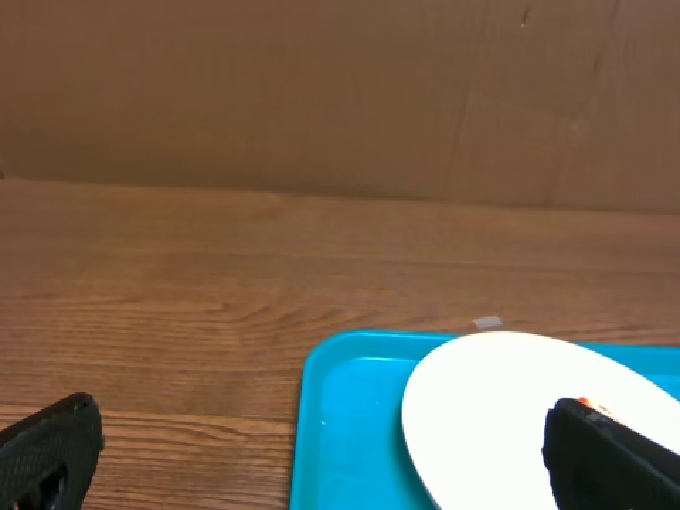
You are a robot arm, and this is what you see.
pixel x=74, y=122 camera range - 584 mm
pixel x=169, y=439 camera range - 276 mm
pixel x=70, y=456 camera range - 82 mm
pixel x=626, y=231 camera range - 582 mm
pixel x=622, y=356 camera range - 353 mm
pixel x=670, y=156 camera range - 603 mm
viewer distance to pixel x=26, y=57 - 542 mm
